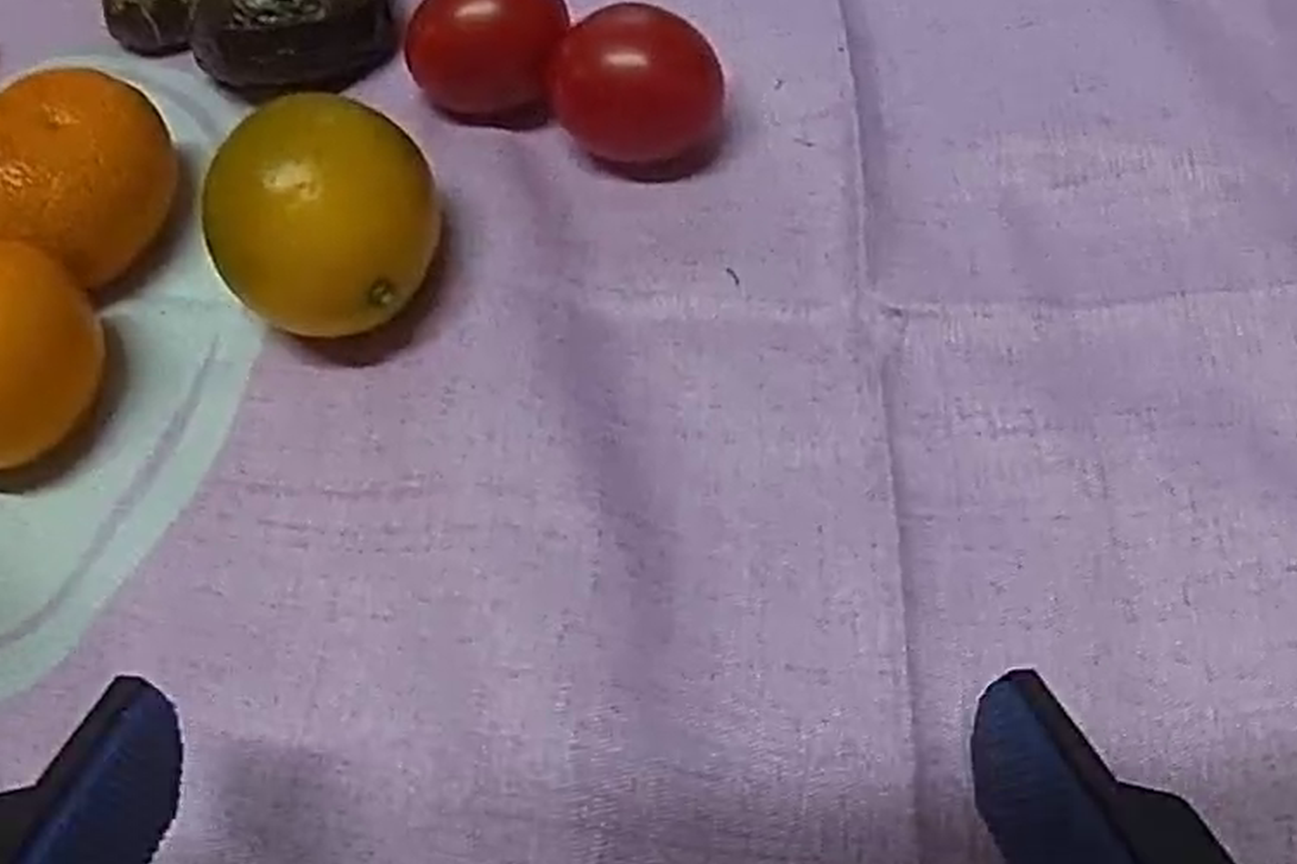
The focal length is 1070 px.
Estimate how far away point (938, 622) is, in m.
0.129
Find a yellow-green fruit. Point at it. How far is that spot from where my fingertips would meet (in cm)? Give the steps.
Where the fingertips would meet: at (588, 687), depth ≈ 12.9 cm
Yellow-green fruit: at (320, 215), depth ≈ 14.9 cm
Ahead = object depth - fingertip depth = 14.9 - 12.9 = 2.0 cm
Right of the fingertips ≈ -3.8 cm
Down from the fingertips ≈ -6.2 cm
Total distance = √(ahead² + right² + down²) = √(2.0² + (-3.8)² + (-6.2)²) = 7.5 cm
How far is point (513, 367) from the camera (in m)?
0.163
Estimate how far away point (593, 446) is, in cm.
15.3
